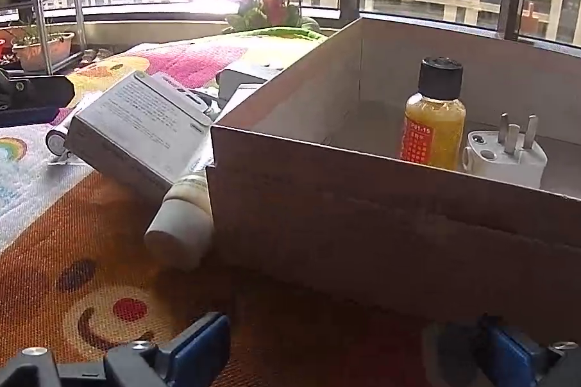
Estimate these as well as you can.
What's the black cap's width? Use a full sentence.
Width-wise, the black cap comes in at 2.0 cm.

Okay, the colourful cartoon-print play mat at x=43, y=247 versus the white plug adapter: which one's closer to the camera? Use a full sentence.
Looking at the colourful cartoon-print play mat and the white plug adapter, what sits nearer the lens is the colourful cartoon-print play mat.

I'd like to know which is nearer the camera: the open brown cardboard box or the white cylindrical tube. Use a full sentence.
Checking the open brown cardboard box against the white cylindrical tube, the one with less depth is the open brown cardboard box.

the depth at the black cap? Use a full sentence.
The z-distance from the camera to the black cap is 21.7 cm.

